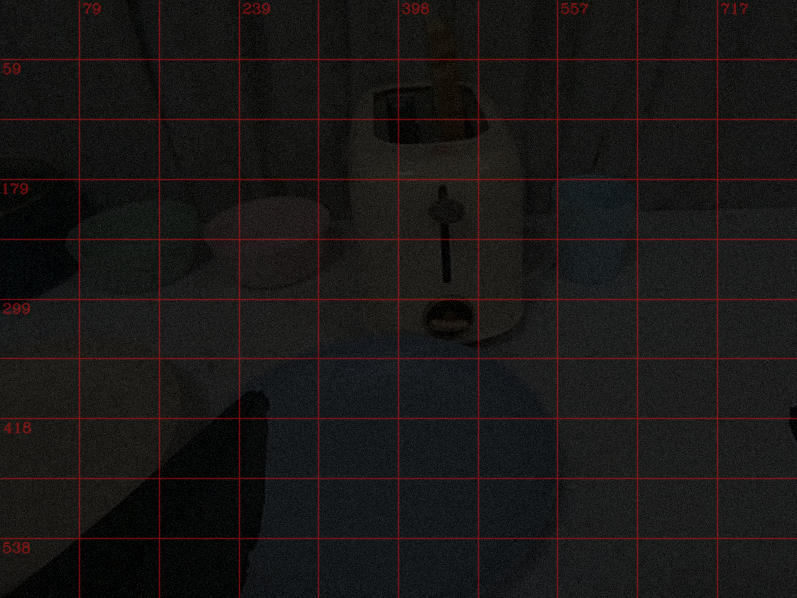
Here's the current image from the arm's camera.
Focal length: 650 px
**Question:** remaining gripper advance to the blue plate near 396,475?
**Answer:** About 20.4 cm.

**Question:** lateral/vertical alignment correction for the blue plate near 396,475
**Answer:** Left 4.3 cm and down 25.7 cm.

